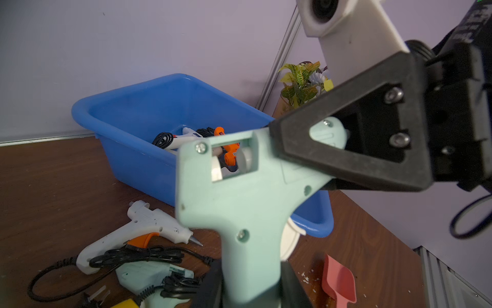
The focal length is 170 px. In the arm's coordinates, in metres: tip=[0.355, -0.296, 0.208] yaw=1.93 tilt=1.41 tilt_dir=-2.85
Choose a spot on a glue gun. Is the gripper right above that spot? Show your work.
Glue gun: at (149, 221)
Going straight down, the gripper lands at: (246, 264)
Gap right in the picture ≈ -0.093 m
Gap up in the picture ≈ 0.113 m
Picture right, in the arm's axes = (cos(yaw), sin(yaw)) = (cos(1.93), sin(1.93)) = (-0.352, 0.936)
Picture up, in the arm's axes = (-sin(yaw), cos(yaw)) = (-0.936, -0.352)
Move = gap right × picture right + gap up × picture up = -0.093 × (-0.352, 0.936) + 0.113 × (-0.936, -0.352) = (-0.073, -0.127) m
Goal = tip + move = (0.355, -0.296) + (-0.073, -0.127) = (0.282, -0.423) m
Distance to move = √((-0.073)² + (-0.127)²) = 0.146 m
Lined up (within 0.02 m)? 0.146 ≥ 0.02, so no
